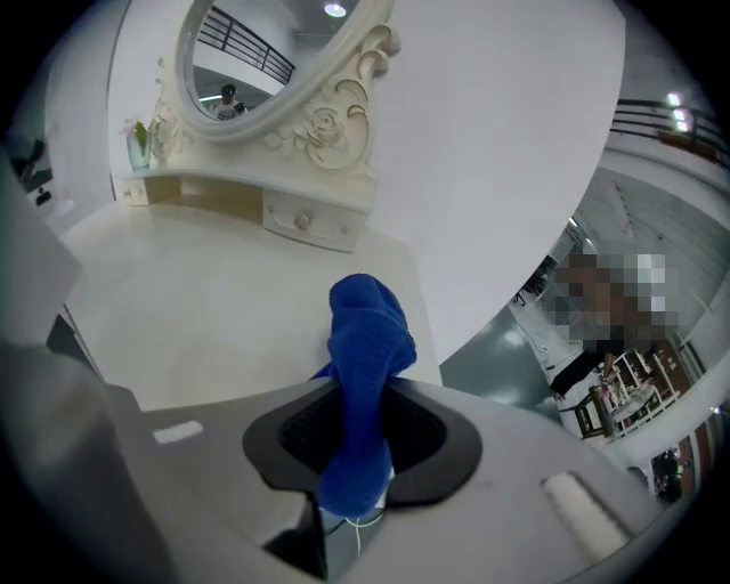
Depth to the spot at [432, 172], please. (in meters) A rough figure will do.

0.28 m

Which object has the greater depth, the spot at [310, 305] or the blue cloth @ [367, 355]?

The spot at [310, 305]

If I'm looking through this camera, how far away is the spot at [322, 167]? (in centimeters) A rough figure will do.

29 cm

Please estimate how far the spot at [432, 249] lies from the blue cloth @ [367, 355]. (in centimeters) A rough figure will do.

36 cm

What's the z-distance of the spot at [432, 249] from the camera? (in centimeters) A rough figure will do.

39 cm

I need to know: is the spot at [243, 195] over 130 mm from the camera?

Yes

